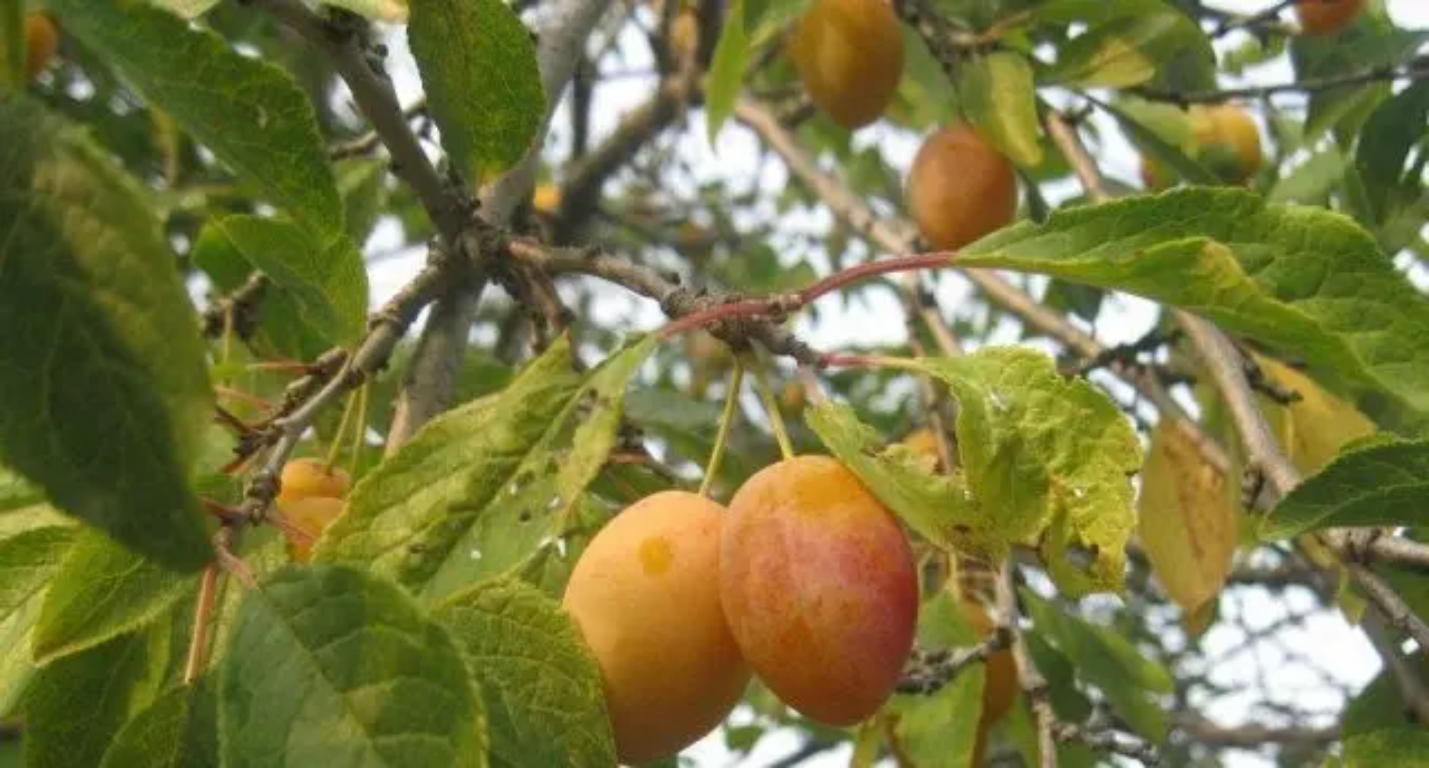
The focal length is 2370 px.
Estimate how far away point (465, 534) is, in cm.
34.5
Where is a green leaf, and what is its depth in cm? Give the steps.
Position in the image: (485, 476)
Opposite edges: (338, 561), (650, 351)
Span in the image = sqrt((650 - 338)**2 + (561 - 351)**2) = 376 px
Actual span ~ 5.5 cm
Depth = focal length * actual span / span in the image = 2370 * 5.5 / 376 = 34.7 cm
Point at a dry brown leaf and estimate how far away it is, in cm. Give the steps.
Position in the image: (1186, 519)
Opposite edges: (1166, 425), (1200, 606)
Span in the image = sqrt((1200 - 1166)**2 + (606 - 425)**2) = 184 px
Actual span ~ 4.3 cm
Depth = focal length * actual span / span in the image = 2370 * 4.3 / 184 = 55.4 cm
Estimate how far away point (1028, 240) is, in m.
0.346
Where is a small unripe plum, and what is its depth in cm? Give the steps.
Position in the image: (818, 588)
Opposite edges: (787, 461), (851, 724)
Span in the image = sqrt((851 - 787)**2 + (724 - 461)**2) = 271 px
Actual span ~ 3.9 cm
Depth = focal length * actual span / span in the image = 2370 * 3.9 / 271 = 34.1 cm
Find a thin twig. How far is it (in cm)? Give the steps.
Position in the image: (202, 624)
Opposite edges: (190, 684), (213, 563)
Span in the image = sqrt((213 - 190)**2 + (684 - 563)**2) = 123 px
Actual span ~ 1.8 cm
Depth = focal length * actual span / span in the image = 2370 * 1.8 / 123 = 34.7 cm
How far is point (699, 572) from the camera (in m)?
0.355
